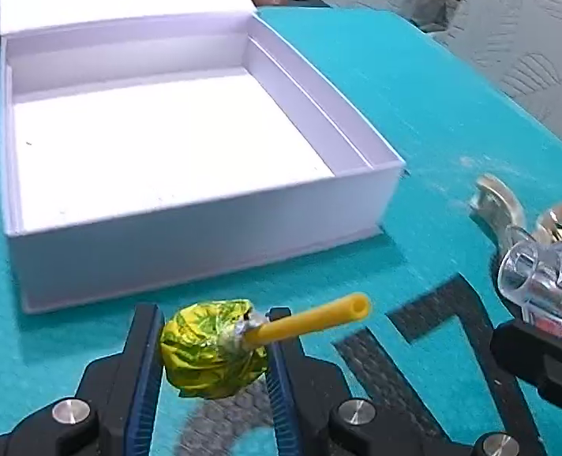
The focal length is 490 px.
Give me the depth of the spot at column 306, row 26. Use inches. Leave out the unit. 20.3
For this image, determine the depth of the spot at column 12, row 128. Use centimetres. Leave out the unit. 30.6
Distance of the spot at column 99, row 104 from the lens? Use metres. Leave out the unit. 0.355
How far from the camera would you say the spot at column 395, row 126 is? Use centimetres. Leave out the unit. 41.6
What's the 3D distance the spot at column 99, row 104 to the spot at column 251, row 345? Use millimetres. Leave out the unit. 311
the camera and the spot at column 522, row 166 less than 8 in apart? no
